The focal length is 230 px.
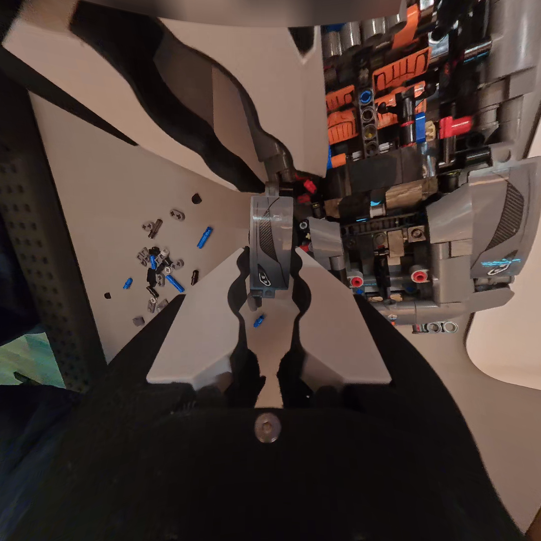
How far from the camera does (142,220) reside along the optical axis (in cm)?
23.8

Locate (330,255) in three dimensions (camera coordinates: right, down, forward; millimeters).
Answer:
(34, -8, 127)

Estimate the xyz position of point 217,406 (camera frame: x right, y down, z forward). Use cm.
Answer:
(-1.3, 3.3, 5.6)

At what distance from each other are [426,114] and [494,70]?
3.5cm

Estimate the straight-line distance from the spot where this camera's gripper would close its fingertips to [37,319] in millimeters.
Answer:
415

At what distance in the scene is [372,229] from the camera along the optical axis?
13.2 centimetres

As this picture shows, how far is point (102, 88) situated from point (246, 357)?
0.744 feet

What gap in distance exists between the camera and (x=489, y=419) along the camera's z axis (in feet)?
0.568

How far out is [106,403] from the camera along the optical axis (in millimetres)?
57

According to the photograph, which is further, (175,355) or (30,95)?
(30,95)

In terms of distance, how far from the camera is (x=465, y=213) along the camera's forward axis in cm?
9.9

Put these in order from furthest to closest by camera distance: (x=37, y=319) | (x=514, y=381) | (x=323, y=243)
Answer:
(x=37, y=319)
(x=514, y=381)
(x=323, y=243)

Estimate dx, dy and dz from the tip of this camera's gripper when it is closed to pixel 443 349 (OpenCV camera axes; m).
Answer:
(0.129, 0.074, 0.018)

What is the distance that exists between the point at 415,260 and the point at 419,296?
0.066 feet

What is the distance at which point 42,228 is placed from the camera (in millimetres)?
272

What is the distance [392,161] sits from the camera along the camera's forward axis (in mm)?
109

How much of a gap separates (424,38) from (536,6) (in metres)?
0.035

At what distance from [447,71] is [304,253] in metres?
0.112

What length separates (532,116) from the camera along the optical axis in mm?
119

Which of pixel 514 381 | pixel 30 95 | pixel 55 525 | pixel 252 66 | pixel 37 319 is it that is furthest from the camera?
pixel 37 319

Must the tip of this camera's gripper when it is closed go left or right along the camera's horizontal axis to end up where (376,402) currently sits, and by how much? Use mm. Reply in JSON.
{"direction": "right", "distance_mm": 26}

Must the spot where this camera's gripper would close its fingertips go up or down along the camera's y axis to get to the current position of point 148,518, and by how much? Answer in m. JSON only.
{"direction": "down", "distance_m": 0.056}

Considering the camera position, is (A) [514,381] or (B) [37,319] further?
(B) [37,319]

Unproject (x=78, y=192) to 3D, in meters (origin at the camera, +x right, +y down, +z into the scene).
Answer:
(-0.220, -0.090, 0.259)

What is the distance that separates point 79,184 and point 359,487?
0.343 metres

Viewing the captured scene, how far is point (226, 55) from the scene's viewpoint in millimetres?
57
